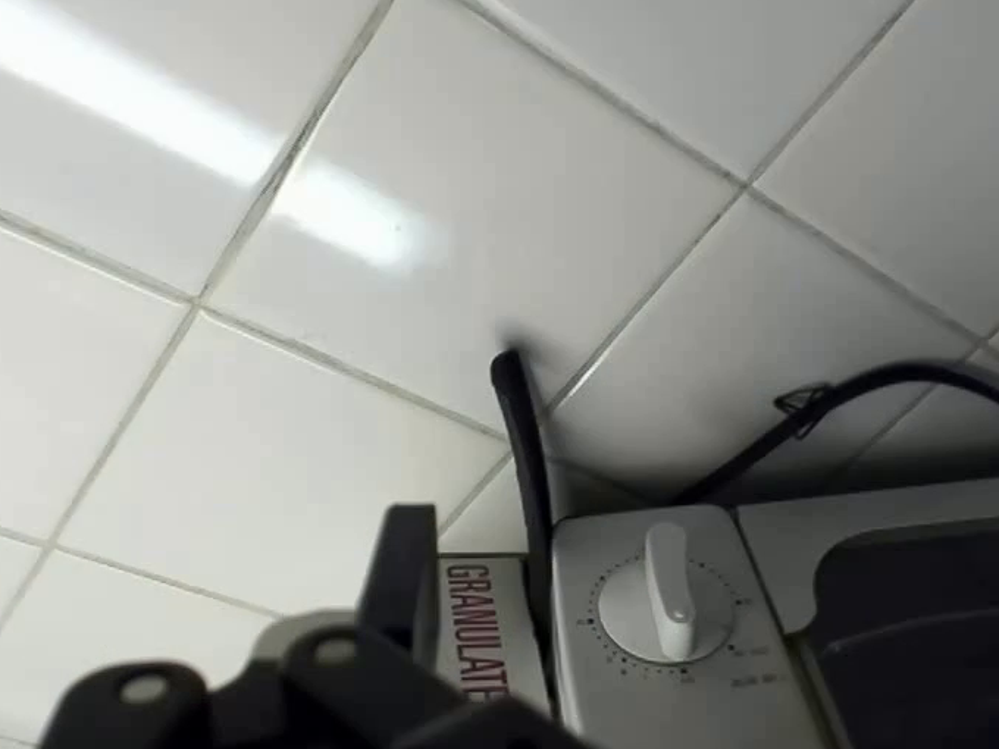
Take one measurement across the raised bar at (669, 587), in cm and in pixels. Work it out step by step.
Actual size ≈ 4.0 cm
Endpoints: (662, 524), (679, 661)
Size in pixels = √((679 − 662)² + (661 − 524)²) = 138 px
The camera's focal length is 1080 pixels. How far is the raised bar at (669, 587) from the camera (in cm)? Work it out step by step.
Distance = focal length × actual size / size in pixels = 1080 × 4.0 / 138 = 31.3 cm
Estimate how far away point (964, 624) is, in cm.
33.5
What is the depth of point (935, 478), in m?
0.395
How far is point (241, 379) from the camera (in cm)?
32.9
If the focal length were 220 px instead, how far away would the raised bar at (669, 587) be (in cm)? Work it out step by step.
Distance = focal length × actual size / size in pixels = 220 × 4.0 / 138 = 6.4 cm
